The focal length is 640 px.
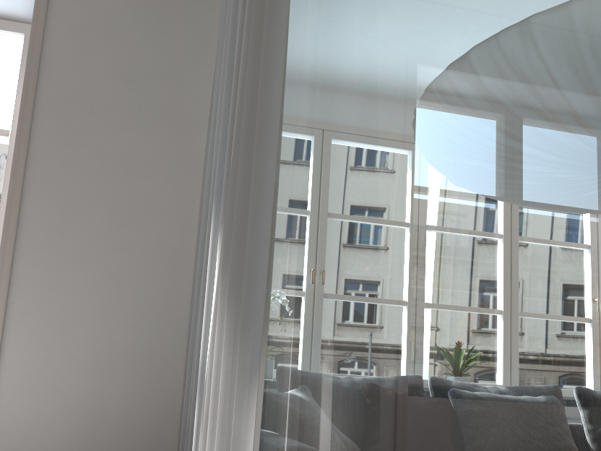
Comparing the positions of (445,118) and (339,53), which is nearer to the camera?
(445,118)

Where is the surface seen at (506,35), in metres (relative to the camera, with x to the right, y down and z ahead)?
(0.17, -0.16, 0.56)

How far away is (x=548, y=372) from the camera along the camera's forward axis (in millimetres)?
432

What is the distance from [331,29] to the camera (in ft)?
3.99

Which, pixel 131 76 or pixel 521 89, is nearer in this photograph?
pixel 521 89

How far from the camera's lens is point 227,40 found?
2.21 m

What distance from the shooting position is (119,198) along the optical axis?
294cm

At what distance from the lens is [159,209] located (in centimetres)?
297

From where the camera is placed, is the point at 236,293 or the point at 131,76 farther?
the point at 131,76

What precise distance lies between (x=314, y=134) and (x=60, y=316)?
192cm

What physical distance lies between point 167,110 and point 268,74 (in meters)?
1.90

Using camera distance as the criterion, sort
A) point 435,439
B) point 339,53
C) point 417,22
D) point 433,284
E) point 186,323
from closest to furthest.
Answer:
point 435,439 → point 433,284 → point 417,22 → point 339,53 → point 186,323

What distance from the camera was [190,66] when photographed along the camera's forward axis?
3.17m

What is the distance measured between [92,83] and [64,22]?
32 centimetres

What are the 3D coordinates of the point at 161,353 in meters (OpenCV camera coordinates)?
(-0.62, 0.57, 2.81)

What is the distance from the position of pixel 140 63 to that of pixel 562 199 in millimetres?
2930

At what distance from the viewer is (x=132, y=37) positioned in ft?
10.3

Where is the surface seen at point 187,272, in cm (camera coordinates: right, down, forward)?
(-52, 22, 293)

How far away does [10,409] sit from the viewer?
262 cm

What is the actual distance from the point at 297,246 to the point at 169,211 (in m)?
1.78

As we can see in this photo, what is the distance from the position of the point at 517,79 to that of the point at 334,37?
703 millimetres

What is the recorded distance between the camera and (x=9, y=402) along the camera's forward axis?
262cm

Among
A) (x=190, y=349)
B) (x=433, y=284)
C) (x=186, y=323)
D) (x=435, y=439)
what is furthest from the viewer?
(x=186, y=323)
